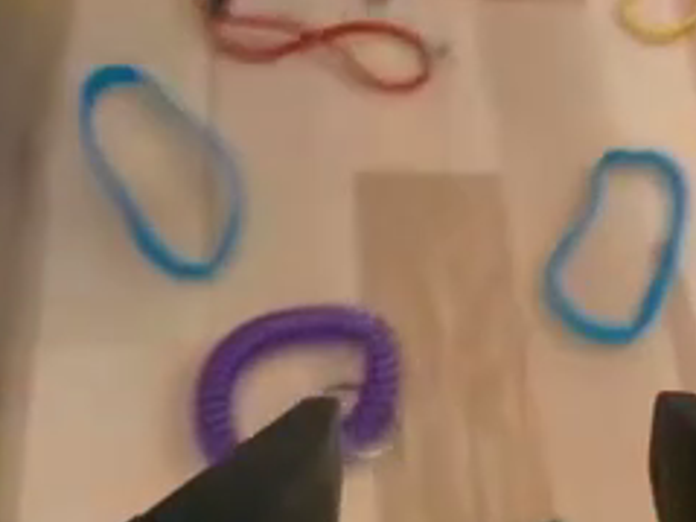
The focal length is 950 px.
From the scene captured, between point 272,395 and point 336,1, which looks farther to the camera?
point 336,1

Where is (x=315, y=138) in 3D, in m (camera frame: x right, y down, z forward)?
(-0.009, -0.038, 0.295)

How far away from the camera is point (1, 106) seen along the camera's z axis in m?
0.290

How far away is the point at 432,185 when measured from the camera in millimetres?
290

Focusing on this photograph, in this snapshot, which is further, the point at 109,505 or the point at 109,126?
the point at 109,126

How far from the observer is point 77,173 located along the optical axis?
0.281 metres

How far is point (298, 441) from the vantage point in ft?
0.296

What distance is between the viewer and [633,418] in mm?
256

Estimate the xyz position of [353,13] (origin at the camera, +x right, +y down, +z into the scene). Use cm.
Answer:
(0.3, -8.4, 32.2)

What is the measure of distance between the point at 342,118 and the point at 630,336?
0.366ft

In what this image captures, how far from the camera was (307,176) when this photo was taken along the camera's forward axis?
288mm

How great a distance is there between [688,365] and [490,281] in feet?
0.204

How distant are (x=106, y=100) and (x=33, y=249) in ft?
0.180

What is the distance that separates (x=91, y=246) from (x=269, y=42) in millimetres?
92

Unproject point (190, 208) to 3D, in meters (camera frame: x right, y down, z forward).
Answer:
(-0.045, -0.015, 0.278)

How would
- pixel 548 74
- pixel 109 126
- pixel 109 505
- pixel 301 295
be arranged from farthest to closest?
pixel 548 74 > pixel 109 126 > pixel 301 295 > pixel 109 505

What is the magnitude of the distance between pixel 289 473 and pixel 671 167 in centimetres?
24.7

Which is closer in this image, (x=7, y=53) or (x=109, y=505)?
(x=109, y=505)

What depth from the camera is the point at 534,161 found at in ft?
0.976

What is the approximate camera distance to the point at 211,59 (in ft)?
1.005

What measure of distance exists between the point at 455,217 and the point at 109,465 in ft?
0.396

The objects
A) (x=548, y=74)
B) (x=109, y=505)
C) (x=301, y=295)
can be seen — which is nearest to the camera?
(x=109, y=505)

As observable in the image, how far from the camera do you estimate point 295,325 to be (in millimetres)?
258
